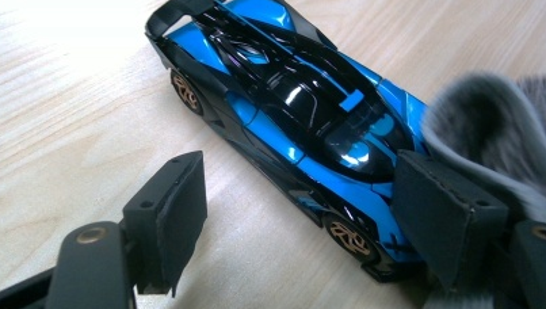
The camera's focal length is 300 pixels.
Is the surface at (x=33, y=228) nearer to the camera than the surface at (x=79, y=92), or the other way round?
the surface at (x=33, y=228)
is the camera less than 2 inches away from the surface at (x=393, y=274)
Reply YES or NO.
NO
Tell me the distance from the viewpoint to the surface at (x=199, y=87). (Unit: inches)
4.6 inches
